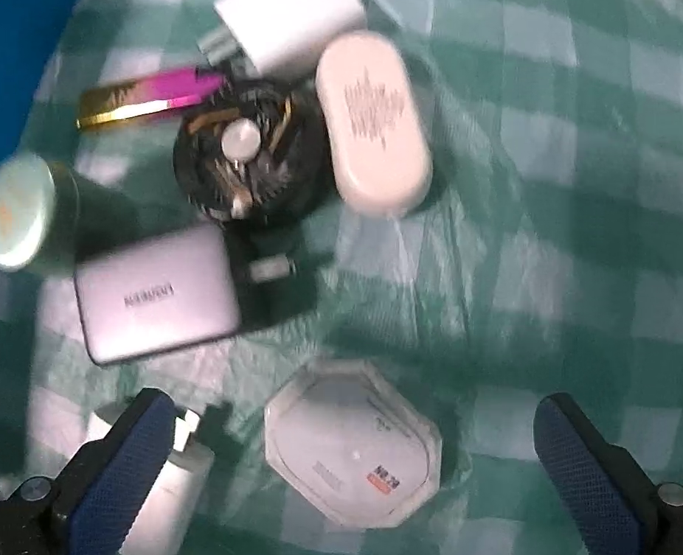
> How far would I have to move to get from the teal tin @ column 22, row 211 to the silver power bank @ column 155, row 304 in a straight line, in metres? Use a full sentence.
The Euclidean distance from the teal tin @ column 22, row 211 to the silver power bank @ column 155, row 304 measures 0.057 metres.
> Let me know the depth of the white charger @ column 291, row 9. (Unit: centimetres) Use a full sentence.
The camera sees the white charger @ column 291, row 9 at a depth of 15.8 centimetres.
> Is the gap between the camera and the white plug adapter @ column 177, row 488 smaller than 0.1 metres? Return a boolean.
false
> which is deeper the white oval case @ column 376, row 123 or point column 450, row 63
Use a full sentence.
Of the pair the white oval case @ column 376, row 123 and point column 450, row 63, the one farther out is point column 450, row 63.
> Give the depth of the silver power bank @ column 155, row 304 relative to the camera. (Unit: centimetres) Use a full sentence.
Seen from the camera, the silver power bank @ column 155, row 304 lies at a depth of 14.3 centimetres.
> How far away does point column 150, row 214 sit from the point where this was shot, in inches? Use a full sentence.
Relative to the camera, point column 150, row 214 sits at a depth of 7.3 inches.
